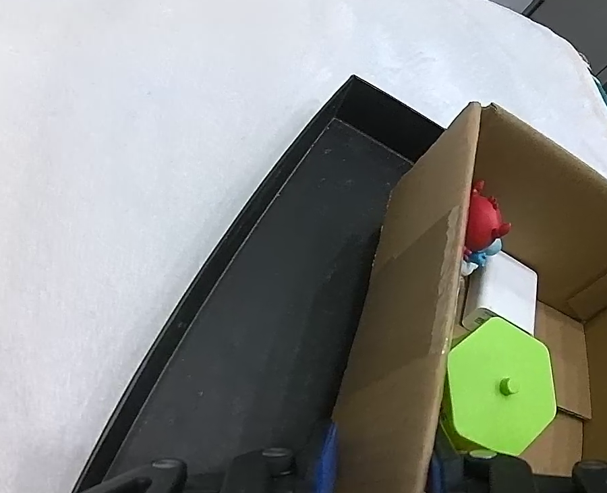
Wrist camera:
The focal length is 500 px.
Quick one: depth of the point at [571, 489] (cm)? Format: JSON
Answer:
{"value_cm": 7.9}
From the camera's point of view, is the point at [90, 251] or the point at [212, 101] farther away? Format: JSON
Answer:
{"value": "point at [212, 101]"}
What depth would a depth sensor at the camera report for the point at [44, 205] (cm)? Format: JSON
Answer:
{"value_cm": 22.6}
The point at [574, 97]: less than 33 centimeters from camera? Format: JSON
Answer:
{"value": false}
